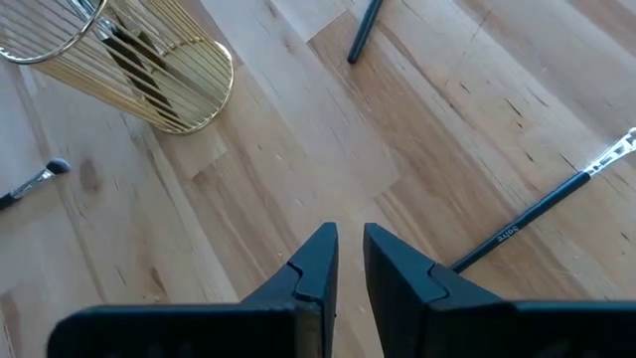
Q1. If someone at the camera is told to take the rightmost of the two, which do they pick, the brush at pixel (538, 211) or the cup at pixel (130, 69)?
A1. the brush

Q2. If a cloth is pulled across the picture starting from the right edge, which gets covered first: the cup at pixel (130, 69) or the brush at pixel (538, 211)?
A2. the brush

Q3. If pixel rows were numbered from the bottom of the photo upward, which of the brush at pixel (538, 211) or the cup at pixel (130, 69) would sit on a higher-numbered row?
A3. the cup

